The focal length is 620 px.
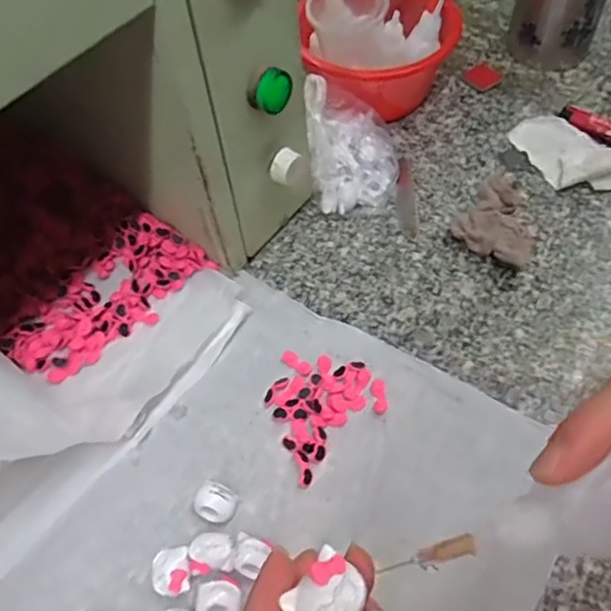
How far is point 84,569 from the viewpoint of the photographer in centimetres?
36.9

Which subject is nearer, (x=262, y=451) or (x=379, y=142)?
(x=262, y=451)

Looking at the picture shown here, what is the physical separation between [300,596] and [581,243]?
0.388 metres

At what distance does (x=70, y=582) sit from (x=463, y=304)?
1.052 ft

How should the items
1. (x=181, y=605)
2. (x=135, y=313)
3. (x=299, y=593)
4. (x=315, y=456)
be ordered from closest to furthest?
(x=299, y=593)
(x=181, y=605)
(x=315, y=456)
(x=135, y=313)

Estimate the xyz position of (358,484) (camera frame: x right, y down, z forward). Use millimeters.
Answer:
(33, 114, 392)

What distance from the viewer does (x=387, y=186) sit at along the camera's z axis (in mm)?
520

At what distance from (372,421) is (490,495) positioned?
3.39 inches

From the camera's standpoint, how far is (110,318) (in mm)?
442

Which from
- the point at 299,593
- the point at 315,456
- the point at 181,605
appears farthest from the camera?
the point at 315,456

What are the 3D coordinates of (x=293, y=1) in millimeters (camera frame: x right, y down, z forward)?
(-8, -187, 380)

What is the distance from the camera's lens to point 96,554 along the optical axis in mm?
373

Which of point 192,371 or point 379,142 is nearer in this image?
point 192,371

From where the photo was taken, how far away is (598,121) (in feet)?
1.804

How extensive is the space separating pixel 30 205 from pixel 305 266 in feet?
0.742

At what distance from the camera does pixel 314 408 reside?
0.415m

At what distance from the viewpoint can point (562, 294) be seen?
46.3 centimetres

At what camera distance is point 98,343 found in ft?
1.433

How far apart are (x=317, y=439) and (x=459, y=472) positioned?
93 millimetres

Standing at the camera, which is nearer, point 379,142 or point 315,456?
point 315,456

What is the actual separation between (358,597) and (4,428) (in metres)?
0.234

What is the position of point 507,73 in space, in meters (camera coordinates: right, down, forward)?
(0.198, -0.227, 0.604)

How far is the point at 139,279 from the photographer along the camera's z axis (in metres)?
0.463
